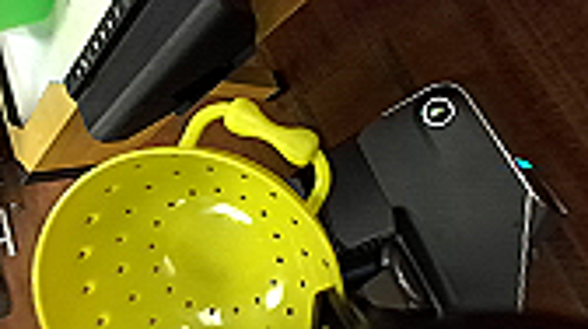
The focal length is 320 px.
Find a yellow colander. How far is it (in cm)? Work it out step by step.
Location: (183, 246)
Edge pixels: (54, 213), (313, 213)
Span in the image = 313 - 54 = 259 px
Actual span ≈ 12.7 cm
Depth = focal length · actual span / span in the image = 320 · 12.7 / 259 = 15.7 cm
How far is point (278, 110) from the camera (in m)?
1.142
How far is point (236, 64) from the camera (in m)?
0.323
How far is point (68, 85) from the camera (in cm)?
33.1
